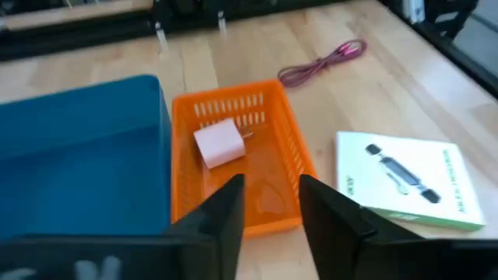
In the comparison between the orange bin @ (253, 103) and the white box @ (403, 176), the closer to the camera is the white box.
The estimated distance from the orange bin @ (253, 103) to the white box @ (403, 176) is 0.16 metres.
Relative to the camera, the blue bin @ (85, 139) sits at a depth of 0.30 metres.
